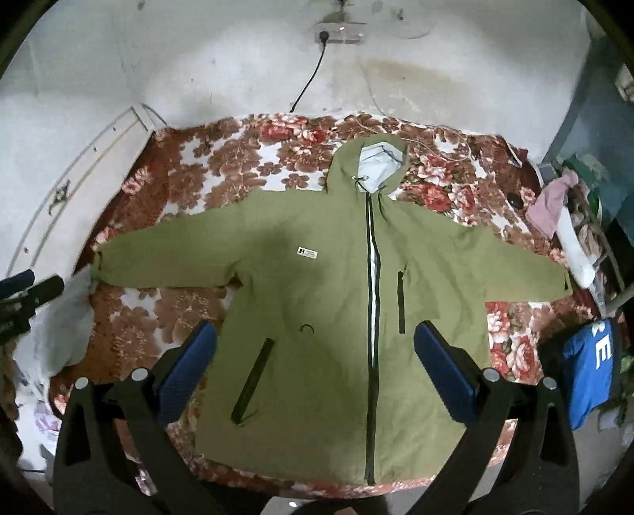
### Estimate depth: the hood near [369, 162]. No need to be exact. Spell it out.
seventy-eight centimetres

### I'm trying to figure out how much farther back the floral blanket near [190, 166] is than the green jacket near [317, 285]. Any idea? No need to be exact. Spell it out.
twenty-four centimetres

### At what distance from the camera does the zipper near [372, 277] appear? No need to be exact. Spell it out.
fifty-nine centimetres

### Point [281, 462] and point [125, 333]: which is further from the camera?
point [125, 333]

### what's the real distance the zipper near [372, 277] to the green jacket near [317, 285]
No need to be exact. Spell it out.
fourteen centimetres

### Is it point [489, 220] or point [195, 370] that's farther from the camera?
point [489, 220]

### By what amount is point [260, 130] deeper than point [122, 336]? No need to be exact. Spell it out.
forty-two centimetres

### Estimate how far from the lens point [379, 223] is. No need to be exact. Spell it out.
sixty-eight centimetres

